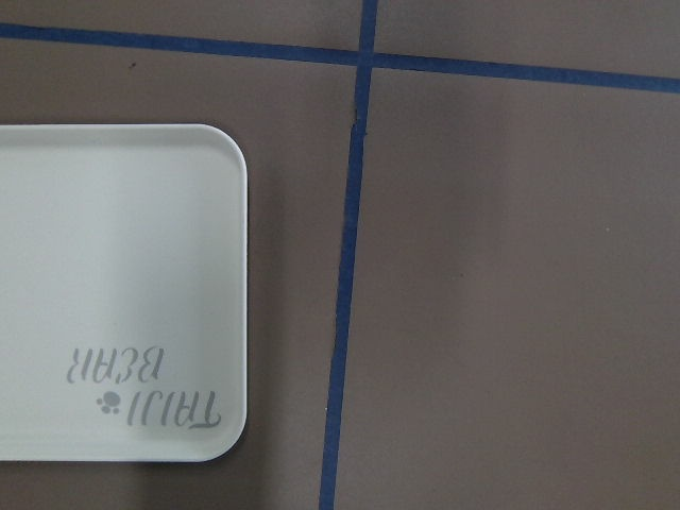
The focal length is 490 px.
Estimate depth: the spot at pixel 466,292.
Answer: 0.343 m
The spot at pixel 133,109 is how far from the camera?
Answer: 0.341 m
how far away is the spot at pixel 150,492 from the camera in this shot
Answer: 0.338 m
